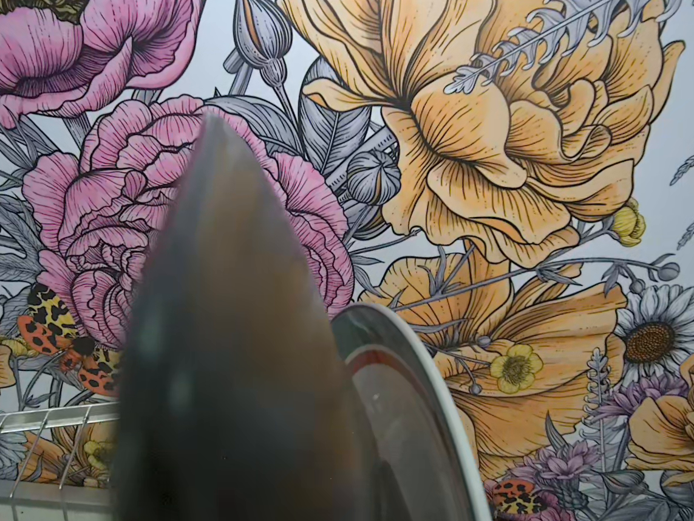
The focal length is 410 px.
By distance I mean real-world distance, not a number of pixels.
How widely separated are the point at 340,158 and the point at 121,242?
24.0 centimetres

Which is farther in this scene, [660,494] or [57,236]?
[660,494]

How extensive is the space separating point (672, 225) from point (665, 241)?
1.6 centimetres

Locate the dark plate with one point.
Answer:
[235, 383]

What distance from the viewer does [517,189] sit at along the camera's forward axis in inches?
15.22

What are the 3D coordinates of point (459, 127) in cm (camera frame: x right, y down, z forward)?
(10.0, -11.0, 36.4)

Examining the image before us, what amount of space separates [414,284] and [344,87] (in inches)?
7.76

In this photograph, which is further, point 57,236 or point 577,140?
point 57,236

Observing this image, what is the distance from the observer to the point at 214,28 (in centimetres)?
33.3

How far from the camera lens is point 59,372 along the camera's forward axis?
0.489 meters

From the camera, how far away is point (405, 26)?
13.03 inches

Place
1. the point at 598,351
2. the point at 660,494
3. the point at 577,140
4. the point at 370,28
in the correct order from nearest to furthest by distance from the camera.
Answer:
1. the point at 370,28
2. the point at 577,140
3. the point at 598,351
4. the point at 660,494

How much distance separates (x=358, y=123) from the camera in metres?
0.364

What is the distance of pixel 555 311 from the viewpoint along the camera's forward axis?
0.443m

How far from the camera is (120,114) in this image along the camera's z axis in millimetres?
362

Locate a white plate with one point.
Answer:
(421,435)

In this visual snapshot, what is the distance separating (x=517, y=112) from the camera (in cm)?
35.7

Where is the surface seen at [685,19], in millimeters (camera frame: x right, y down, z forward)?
(270, -180, 325)

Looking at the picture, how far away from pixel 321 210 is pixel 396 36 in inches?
6.17
